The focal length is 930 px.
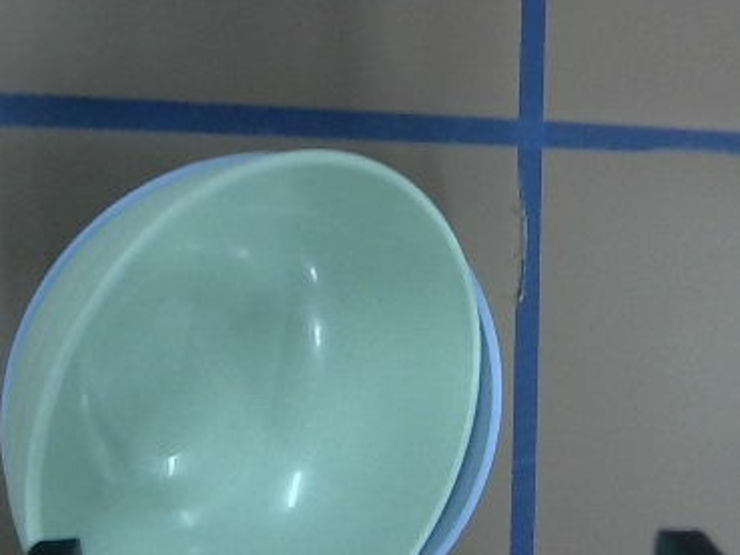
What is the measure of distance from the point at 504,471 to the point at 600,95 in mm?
140

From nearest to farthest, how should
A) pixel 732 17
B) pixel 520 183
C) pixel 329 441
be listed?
1. pixel 329 441
2. pixel 520 183
3. pixel 732 17

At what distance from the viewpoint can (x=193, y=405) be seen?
28.4 centimetres

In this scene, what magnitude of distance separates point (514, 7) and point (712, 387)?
166 millimetres

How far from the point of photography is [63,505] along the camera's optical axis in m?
0.244

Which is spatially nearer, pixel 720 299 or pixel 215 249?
pixel 215 249

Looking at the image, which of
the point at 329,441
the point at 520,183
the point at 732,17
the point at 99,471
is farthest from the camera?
the point at 732,17

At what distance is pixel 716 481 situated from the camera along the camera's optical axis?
0.379m

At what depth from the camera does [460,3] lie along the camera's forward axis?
12.44 inches

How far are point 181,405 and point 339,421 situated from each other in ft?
0.164

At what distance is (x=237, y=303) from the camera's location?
28.2 cm

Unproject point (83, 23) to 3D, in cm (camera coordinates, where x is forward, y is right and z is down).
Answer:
(26.7, -8.5, -7.6)

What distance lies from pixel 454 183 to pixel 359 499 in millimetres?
111

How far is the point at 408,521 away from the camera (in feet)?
0.908

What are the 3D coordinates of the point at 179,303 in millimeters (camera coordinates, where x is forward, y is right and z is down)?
(274, -57, 8)

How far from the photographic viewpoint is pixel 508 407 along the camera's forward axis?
1.113 ft

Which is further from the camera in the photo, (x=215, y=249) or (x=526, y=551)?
(x=526, y=551)

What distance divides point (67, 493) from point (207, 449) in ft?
0.169

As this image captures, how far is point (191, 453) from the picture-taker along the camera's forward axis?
286 millimetres

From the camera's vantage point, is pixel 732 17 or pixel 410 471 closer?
pixel 410 471

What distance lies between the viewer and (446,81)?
31.7 cm

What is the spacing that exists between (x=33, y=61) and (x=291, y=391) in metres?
0.128

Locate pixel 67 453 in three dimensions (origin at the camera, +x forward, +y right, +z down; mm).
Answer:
(253, -83, 49)
